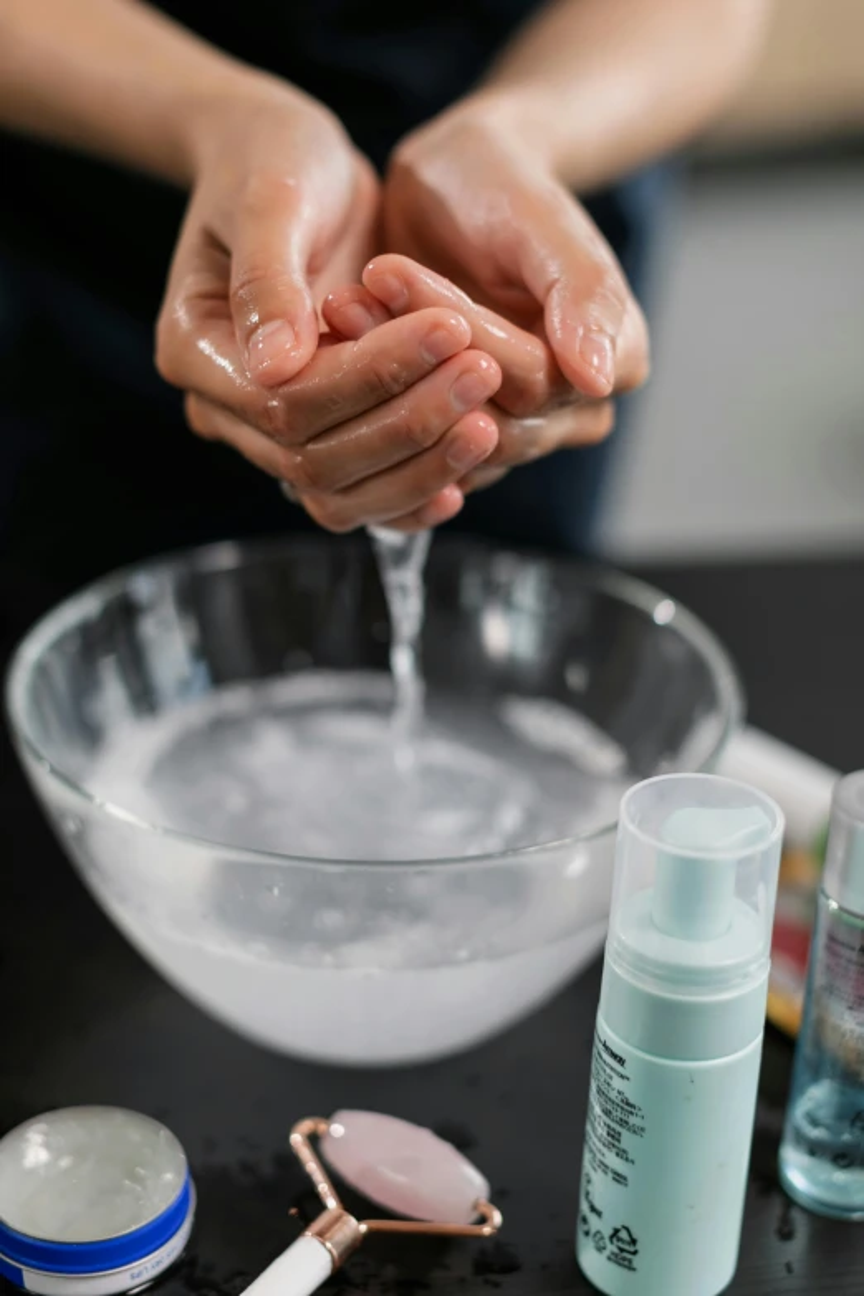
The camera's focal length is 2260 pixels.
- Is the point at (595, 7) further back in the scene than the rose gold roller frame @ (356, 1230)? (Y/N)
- Y
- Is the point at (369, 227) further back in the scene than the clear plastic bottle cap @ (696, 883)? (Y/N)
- Y
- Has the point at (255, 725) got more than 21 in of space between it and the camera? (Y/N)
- Y
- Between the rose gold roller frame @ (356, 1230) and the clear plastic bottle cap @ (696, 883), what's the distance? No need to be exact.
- 14 cm
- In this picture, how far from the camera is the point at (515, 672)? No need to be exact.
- 84 cm
